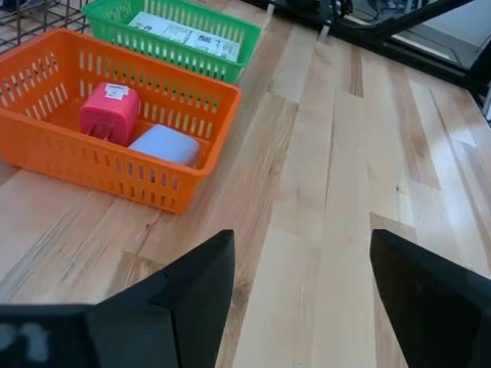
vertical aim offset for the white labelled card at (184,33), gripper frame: Up by 0.091 m
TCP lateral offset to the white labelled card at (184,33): Left by 0.111 m
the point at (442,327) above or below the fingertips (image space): Below
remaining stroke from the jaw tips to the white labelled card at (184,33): 0.298 m
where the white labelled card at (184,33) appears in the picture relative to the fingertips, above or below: Above
